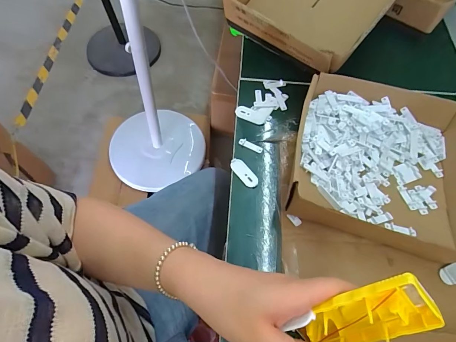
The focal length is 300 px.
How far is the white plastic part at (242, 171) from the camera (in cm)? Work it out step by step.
Opposite edges: (231, 159), (256, 186)
Real span: about 5.2 cm
Span in the image = sqrt((256 - 231)^2 + (186 - 159)^2) = 37 px
Distance = focal length * real span / span in the image = 300 * 5.2 / 37 = 42.2 cm
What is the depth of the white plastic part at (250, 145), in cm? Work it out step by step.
Opposite edges: (239, 140), (262, 152)
Real span: about 3.9 cm
Span in the image = sqrt((262 - 239)^2 + (152 - 140)^2) = 26 px
Distance = focal length * real span / span in the image = 300 * 3.9 / 26 = 45.0 cm
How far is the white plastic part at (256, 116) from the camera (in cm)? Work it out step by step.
Opposite edges: (234, 110), (271, 112)
Real span: about 5.9 cm
Span in the image = sqrt((271 - 234)^2 + (112 - 110)^2) = 37 px
Distance = focal length * real span / span in the image = 300 * 5.9 / 37 = 47.8 cm
